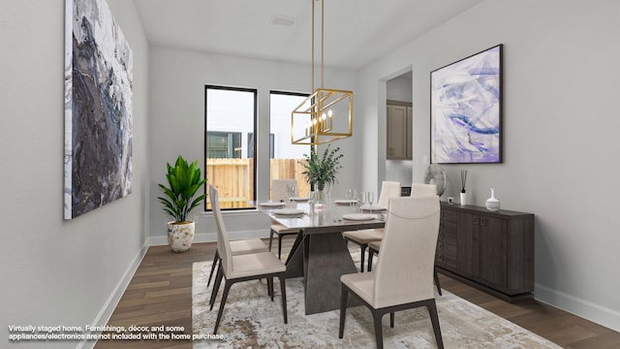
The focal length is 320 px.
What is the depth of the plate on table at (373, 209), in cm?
273.8
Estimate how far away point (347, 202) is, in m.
3.399
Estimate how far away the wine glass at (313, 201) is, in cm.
300.8
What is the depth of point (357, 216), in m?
2.380
